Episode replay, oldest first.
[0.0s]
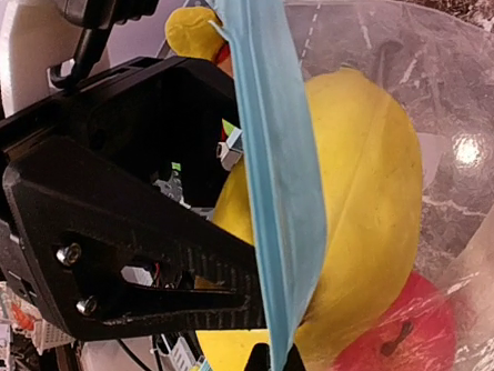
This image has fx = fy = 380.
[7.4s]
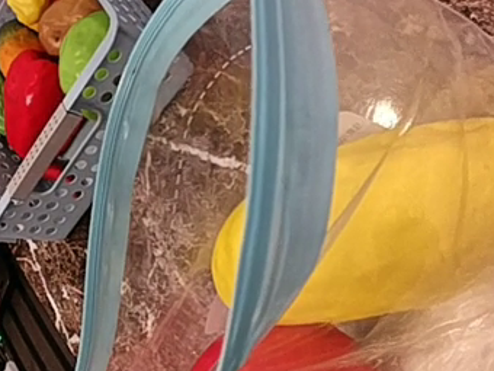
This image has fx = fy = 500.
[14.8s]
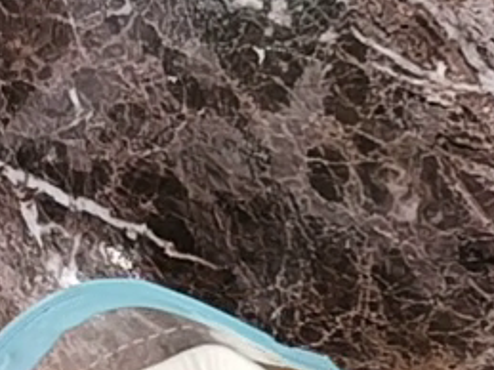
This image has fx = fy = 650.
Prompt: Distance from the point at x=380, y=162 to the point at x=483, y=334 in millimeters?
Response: roughly 67 mm

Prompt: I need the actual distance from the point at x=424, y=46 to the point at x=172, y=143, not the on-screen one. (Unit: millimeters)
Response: roughly 98 mm

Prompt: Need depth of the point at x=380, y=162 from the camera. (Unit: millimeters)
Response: roughly 212 mm

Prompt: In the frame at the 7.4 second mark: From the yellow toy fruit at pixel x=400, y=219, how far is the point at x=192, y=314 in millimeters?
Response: roughly 207 mm

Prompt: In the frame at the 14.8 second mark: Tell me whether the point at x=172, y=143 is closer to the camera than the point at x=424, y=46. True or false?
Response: false

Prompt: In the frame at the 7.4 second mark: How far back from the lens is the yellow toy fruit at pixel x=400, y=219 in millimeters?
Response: roughly 135 mm

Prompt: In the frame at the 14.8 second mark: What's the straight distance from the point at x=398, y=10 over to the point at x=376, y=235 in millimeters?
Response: roughly 75 mm

